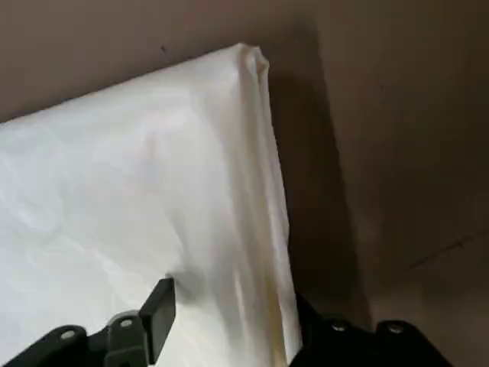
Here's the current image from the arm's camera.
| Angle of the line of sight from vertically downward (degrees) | 25 deg |
